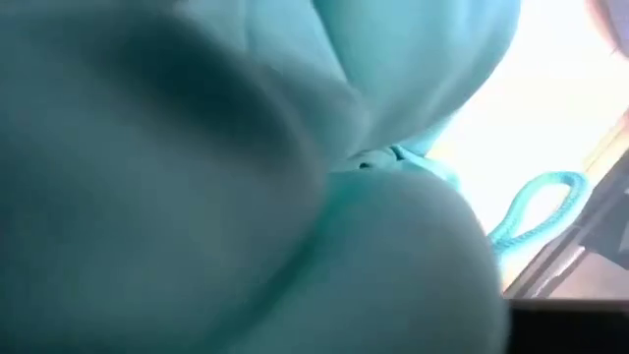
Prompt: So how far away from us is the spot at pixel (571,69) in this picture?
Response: That's 14.5 centimetres.

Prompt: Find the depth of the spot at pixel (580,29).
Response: It's 13.9 centimetres away.

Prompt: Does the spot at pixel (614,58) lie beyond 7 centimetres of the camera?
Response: Yes.

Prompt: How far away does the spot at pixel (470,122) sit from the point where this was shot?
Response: Maybe 14.5 centimetres.

